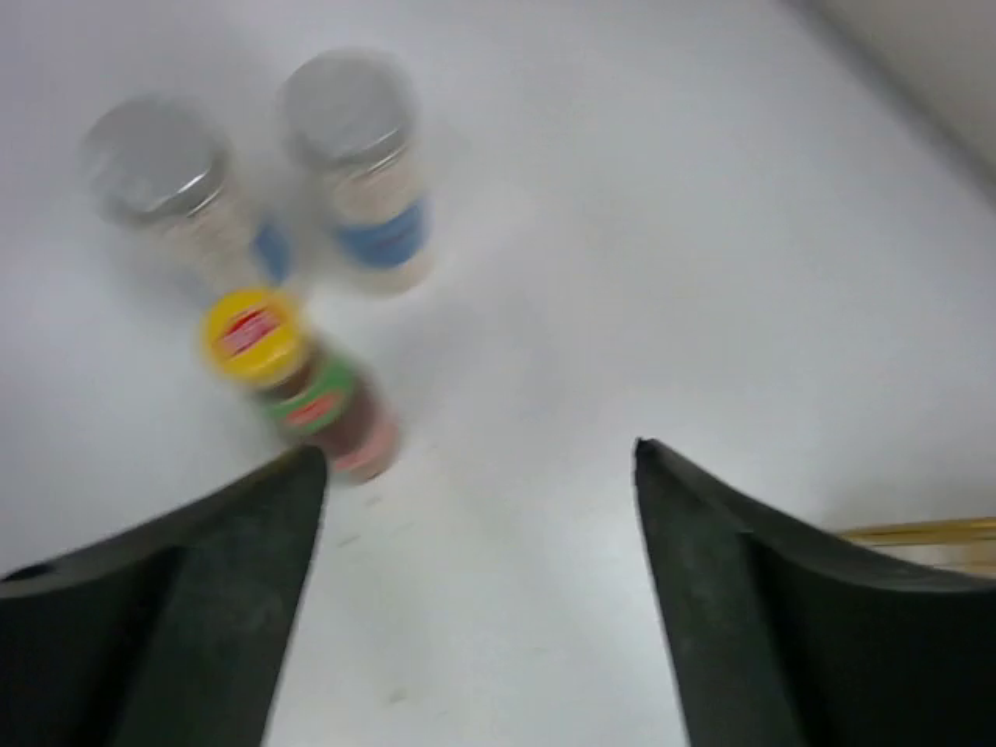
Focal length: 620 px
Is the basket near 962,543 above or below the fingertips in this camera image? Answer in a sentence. In the camera image, the basket near 962,543 is below the fingertips.
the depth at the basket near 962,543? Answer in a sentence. The estimated depth of the basket from the camera is 36 cm.
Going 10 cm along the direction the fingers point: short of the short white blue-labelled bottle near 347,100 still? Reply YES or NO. YES
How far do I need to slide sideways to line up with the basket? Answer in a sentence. The side offset from the fingertips to the basket works out to 28 cm right.
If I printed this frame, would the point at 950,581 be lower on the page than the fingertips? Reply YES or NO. YES.
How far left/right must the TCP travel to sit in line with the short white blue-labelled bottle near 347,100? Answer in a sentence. To line the gripper up with the short white blue-labelled bottle near 347,100, it needs to move 7 cm left.
